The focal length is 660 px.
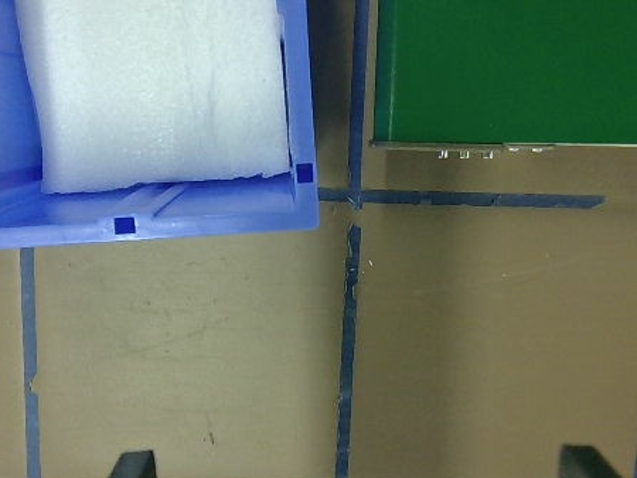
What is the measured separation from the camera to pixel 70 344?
0.501m

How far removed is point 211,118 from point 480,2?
0.592 feet

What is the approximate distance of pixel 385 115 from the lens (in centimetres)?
40.2

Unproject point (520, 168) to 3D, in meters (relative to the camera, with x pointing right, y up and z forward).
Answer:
(0.148, 0.052, 0.487)

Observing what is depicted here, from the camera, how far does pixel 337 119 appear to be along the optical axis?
1.556ft

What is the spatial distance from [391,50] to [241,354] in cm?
25.3

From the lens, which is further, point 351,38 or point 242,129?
point 351,38

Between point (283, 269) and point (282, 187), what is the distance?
8.9 cm

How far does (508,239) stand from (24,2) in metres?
0.370

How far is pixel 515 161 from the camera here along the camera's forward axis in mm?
486

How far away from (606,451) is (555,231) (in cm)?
19.0

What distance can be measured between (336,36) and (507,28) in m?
0.122

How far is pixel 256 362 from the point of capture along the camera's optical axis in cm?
50.9

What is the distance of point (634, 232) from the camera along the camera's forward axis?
50.1 centimetres

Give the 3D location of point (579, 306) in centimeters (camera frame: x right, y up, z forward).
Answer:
(20.0, -5.2, 51.1)

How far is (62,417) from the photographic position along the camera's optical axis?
0.512m

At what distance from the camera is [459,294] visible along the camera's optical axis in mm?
505

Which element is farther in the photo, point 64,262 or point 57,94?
point 64,262

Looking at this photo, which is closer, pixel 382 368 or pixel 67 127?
pixel 67 127

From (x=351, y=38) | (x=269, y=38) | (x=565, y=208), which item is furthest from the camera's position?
(x=565, y=208)

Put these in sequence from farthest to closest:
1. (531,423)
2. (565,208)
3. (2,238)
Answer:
1. (531,423)
2. (565,208)
3. (2,238)

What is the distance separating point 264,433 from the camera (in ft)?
1.710

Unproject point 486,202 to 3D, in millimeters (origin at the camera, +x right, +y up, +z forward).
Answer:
(124, 27, 492)
